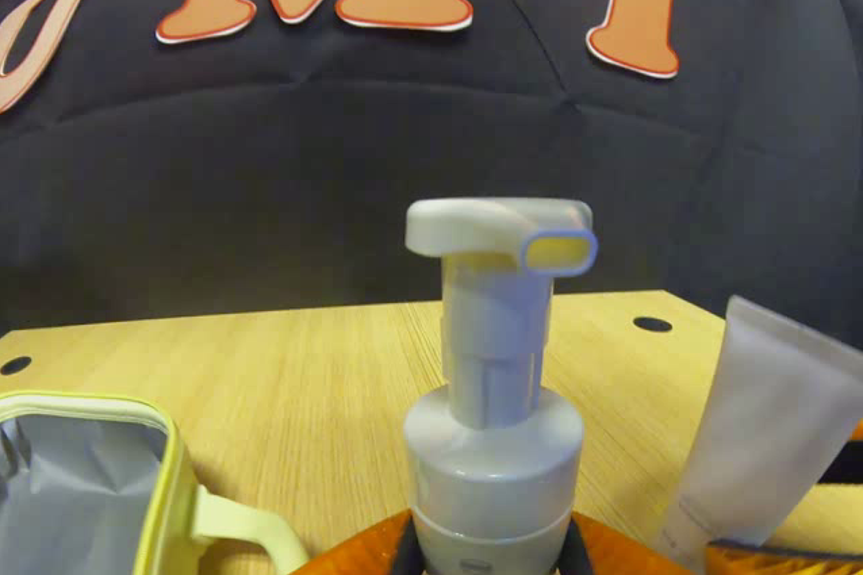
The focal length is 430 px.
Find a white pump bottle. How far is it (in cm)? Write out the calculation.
Location: (491, 426)
Opposite edges: (405, 421), (583, 424)
Span in pixels = sqrt((583 - 405)**2 + (424 - 421)**2) = 178 px
Physical span ~ 4.2 cm
Depth = focal length * physical span / span in pixels = 430 * 4.2 / 178 = 10.1 cm
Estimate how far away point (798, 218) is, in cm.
77.0
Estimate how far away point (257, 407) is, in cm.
34.0
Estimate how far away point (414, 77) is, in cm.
43.6
